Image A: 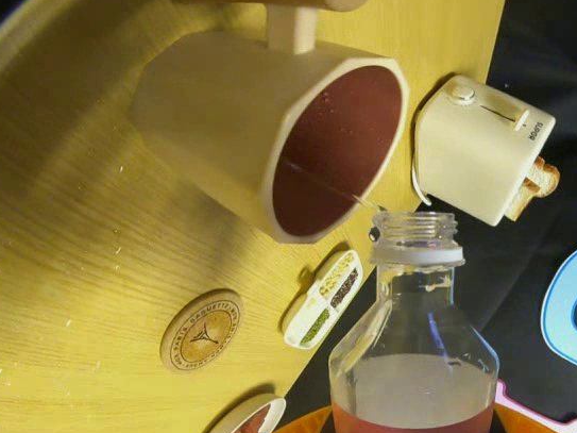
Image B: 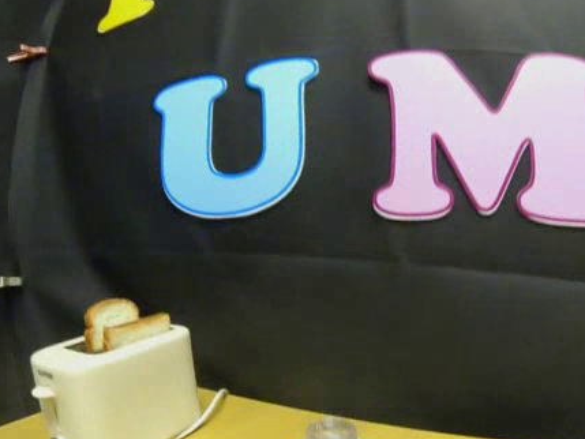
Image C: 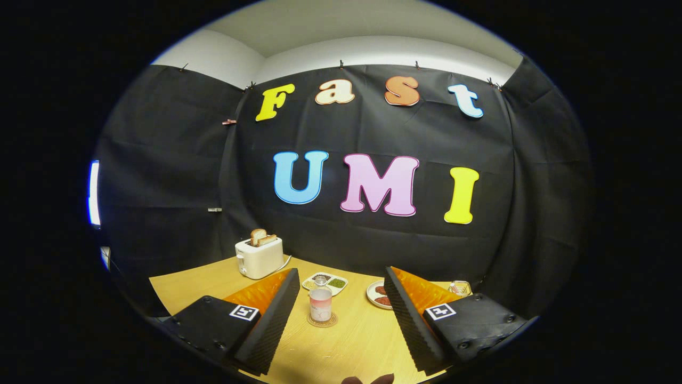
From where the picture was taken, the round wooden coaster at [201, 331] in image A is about twenty-eight centimetres away.
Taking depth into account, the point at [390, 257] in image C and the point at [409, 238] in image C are fourteen centimetres apart.
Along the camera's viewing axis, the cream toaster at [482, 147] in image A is thirty-five centimetres out.
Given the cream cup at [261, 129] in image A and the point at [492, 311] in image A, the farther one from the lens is the point at [492, 311] in image A.
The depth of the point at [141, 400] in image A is twenty-four centimetres.
